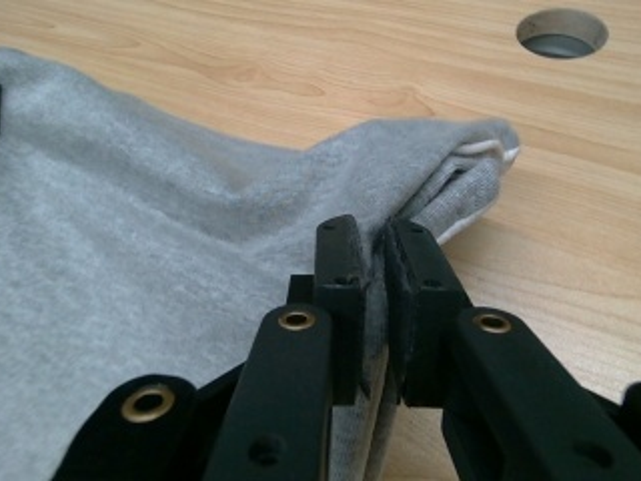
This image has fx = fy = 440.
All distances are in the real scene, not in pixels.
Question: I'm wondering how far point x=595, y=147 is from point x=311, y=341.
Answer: roughly 7.9 inches

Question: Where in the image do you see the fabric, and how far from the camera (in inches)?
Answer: x=111, y=241, 7.2 inches

